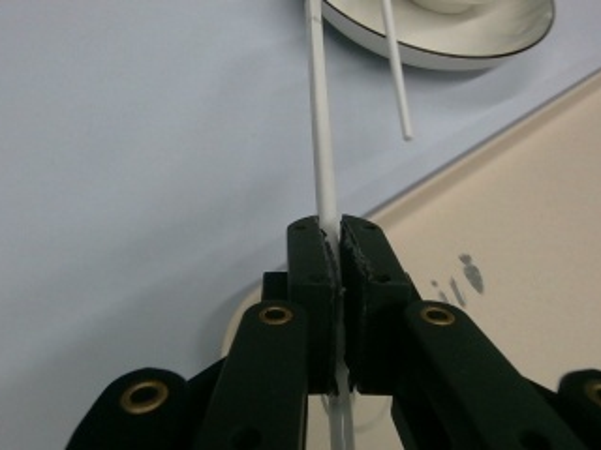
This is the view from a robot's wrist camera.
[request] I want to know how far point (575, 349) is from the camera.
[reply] 19.0 centimeters
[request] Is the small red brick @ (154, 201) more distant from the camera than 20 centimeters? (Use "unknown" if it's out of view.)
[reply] unknown
